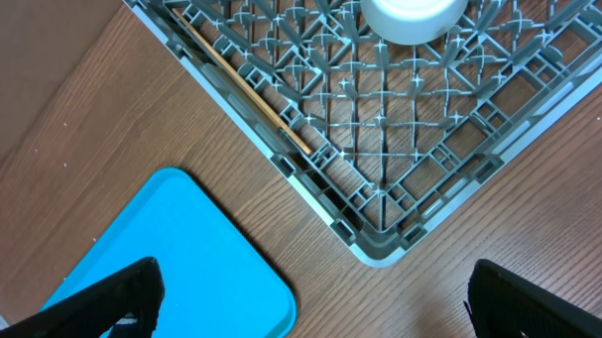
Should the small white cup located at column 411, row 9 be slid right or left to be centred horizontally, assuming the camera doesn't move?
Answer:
left
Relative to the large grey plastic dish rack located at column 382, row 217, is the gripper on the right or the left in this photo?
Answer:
left
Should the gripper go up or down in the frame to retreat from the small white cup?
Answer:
down
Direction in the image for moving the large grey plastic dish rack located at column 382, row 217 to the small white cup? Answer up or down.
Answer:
up
